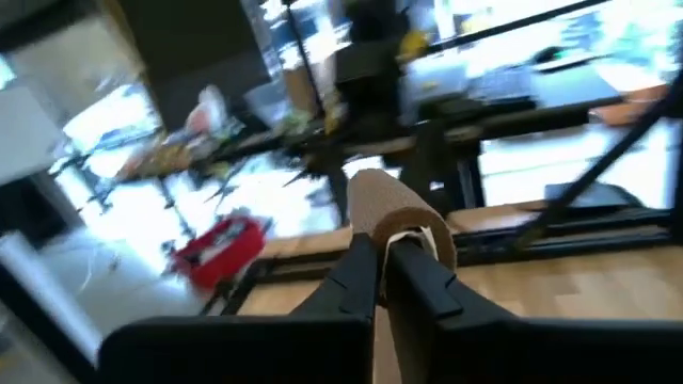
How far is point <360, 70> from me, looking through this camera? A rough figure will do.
33 cm

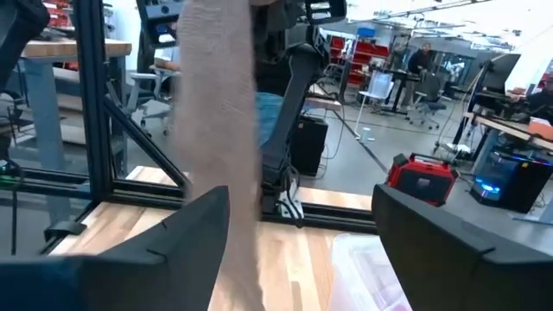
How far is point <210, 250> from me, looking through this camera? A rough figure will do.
8 cm

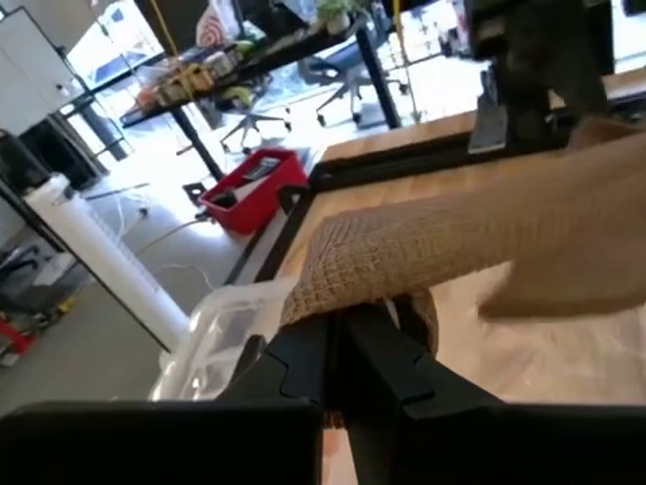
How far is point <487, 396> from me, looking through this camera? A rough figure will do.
6 cm

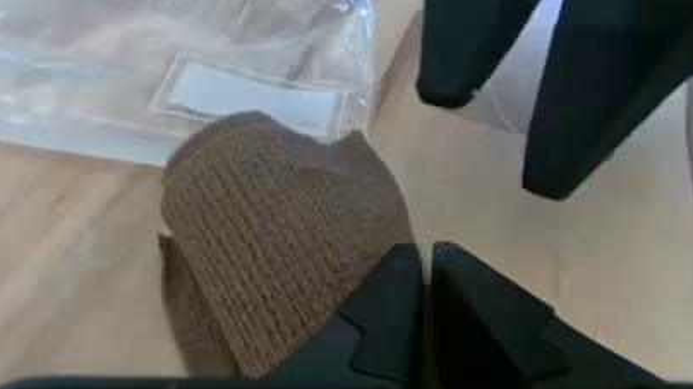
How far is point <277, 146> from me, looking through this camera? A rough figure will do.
13 cm

